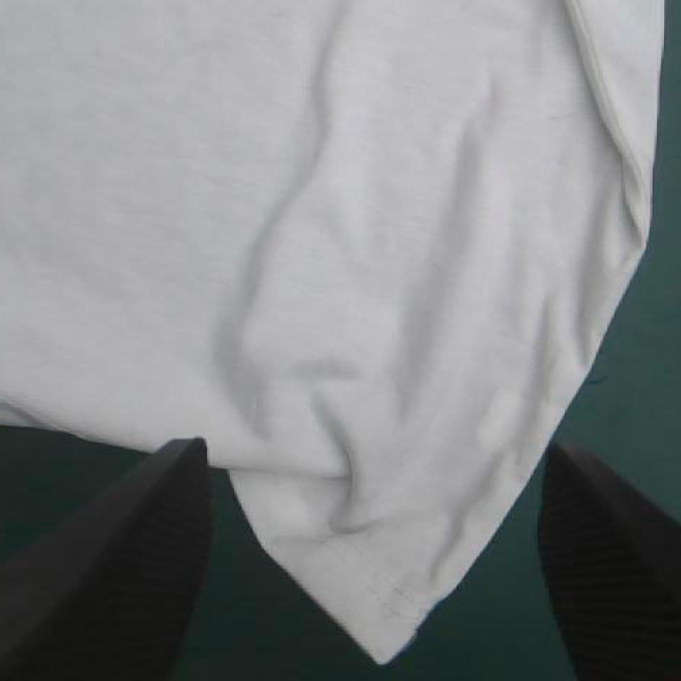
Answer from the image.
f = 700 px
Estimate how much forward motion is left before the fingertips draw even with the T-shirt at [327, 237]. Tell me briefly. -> 5.8 inches along the approach axis.
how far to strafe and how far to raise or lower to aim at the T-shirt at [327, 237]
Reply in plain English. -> 0.7 inches to the left and 0.2 inches up, then it's aligned.
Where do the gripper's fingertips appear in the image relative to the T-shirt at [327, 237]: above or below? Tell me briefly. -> The gripper's fingertips appear below the T-shirt at [327, 237] in the image.
